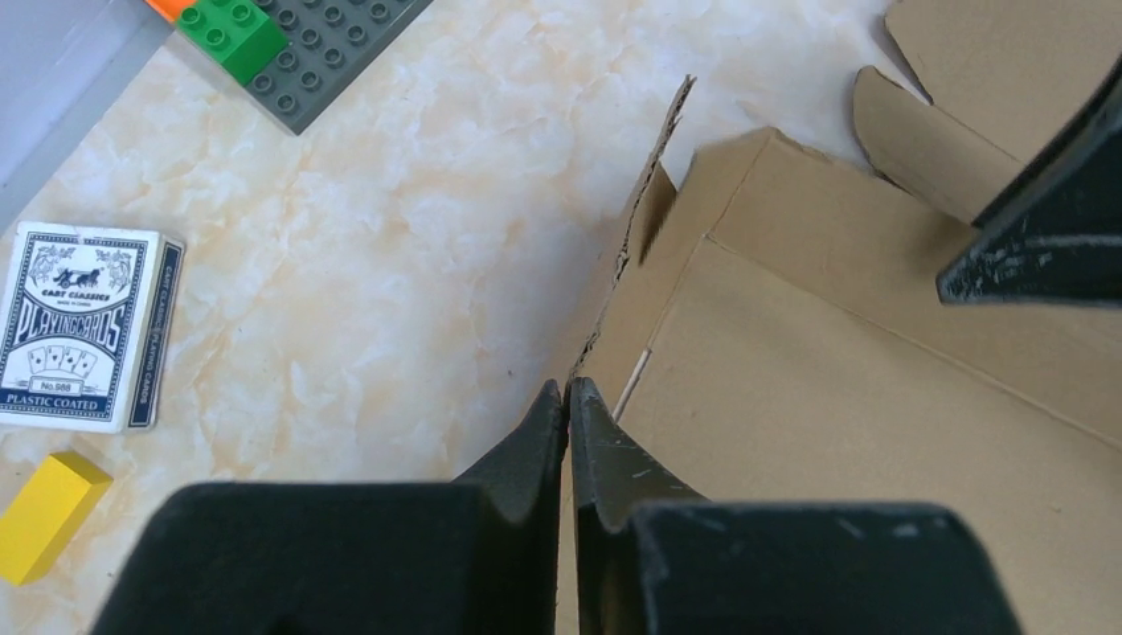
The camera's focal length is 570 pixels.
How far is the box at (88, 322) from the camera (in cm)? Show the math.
True size ~ 9.0 cm
Opposite edges: (78, 430), (98, 227)
Apparent size = sqrt((98 - 78)**2 + (430 - 227)**2) = 204 px
Depth = focal length * true size / apparent size = 570 * 9.0 / 204 = 25.1 cm
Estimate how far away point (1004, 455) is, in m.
0.25
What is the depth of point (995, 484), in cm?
25.1
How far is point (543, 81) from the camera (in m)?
0.28
